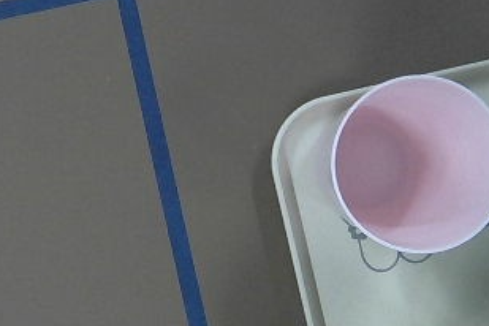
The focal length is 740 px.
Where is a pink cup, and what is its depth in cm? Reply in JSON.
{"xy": [418, 146], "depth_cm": 39.1}
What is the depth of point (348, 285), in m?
0.397
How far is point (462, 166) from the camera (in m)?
0.357
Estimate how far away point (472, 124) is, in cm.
34.2
